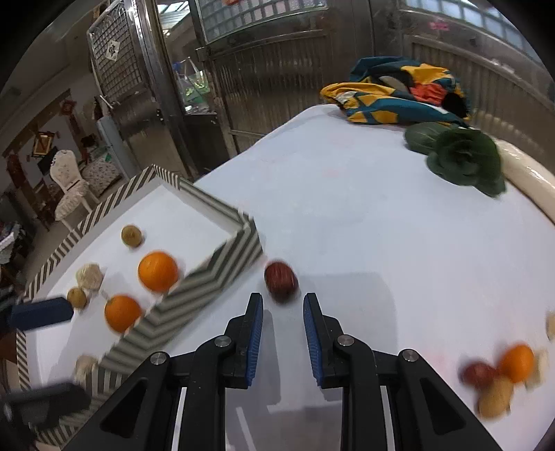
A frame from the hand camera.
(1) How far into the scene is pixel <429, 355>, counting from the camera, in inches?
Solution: 3.7 inches
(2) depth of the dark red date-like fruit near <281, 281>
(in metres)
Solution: 0.129 metres
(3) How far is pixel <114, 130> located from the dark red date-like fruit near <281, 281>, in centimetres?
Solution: 266.8 centimetres
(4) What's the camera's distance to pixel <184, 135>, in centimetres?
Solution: 153.0 centimetres
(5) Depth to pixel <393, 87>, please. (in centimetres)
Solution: 32.3 centimetres
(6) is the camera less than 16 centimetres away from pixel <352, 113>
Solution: no
